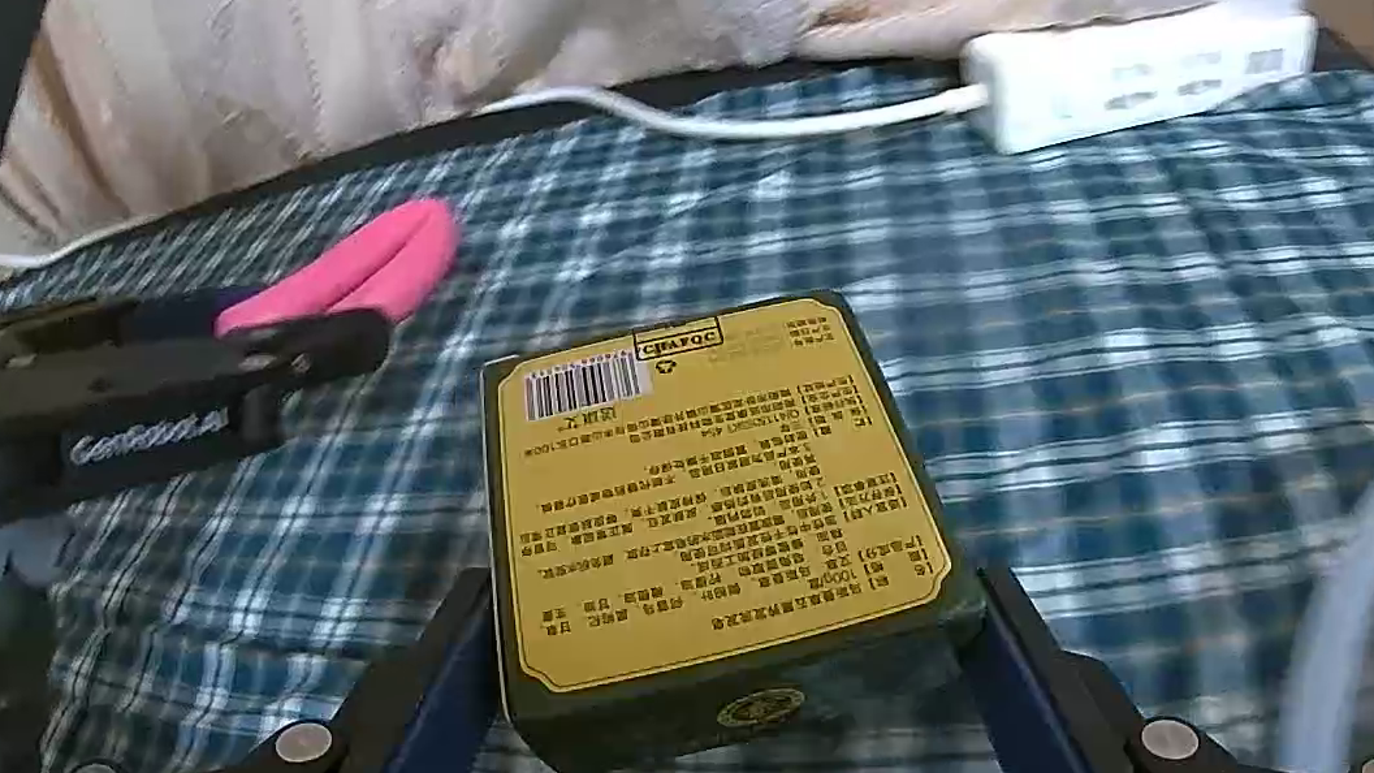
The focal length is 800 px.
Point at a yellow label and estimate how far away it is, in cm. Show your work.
Position in the image: (712, 489)
Opposite edges: (505, 538), (898, 440)
Size in the image = √((898 - 505)² + (538 - 440)²) = 405 px
Physical size ≈ 5.8 cm
Depth = focal length · physical size / size in the image = 800 · 5.8 / 405 = 11.5 cm
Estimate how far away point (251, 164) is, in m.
0.480
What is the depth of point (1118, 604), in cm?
16.1
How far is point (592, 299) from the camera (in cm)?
28.8
